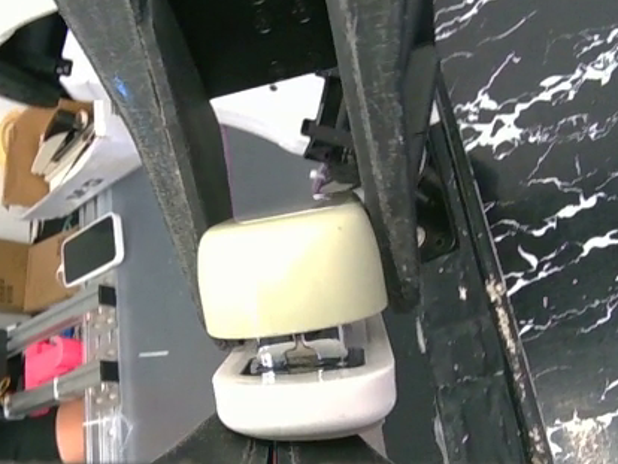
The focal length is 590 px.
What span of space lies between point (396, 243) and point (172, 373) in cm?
65.6

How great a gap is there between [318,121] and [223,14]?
0.312m

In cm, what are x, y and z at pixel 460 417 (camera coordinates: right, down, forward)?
(12.6, 15.5, 48.2)

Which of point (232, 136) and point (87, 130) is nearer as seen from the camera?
point (232, 136)

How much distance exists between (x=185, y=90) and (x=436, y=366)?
436 mm

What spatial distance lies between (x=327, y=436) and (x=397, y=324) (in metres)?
0.462

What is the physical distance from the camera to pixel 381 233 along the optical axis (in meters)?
0.102

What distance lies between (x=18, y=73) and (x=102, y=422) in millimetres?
517

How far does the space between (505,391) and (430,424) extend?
0.229 ft

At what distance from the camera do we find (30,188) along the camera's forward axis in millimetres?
905

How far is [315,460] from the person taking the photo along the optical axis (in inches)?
3.06

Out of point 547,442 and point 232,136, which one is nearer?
point 547,442

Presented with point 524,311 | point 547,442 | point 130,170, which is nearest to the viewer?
point 547,442

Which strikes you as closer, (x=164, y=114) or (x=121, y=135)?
(x=164, y=114)

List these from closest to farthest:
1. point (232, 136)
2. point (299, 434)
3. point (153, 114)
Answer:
1. point (299, 434)
2. point (153, 114)
3. point (232, 136)

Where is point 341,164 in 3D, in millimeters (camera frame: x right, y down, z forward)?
(25, -52, 467)

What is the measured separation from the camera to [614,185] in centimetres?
46.0

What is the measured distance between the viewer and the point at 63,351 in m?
0.829

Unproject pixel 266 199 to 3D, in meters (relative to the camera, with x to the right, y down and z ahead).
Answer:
(-0.049, -0.037, 0.679)

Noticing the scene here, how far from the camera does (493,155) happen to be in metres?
0.525

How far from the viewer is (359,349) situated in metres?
0.095

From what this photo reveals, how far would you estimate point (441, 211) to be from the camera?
1.766 ft

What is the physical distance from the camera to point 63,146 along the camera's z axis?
0.874m
